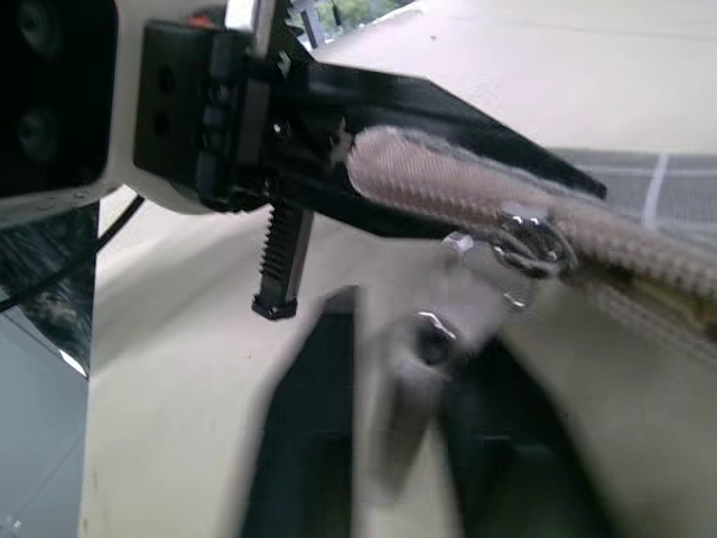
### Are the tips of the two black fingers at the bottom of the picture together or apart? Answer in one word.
Apart

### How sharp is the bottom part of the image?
Blurry and out of focus

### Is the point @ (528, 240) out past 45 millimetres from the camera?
Yes.

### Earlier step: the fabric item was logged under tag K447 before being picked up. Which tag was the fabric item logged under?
Tag K447

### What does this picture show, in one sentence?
A black robot gripper holds a pinkish-beige fabric item with metal rings over a cream surface, while a second pair of black fingers reaches in from the bottom.

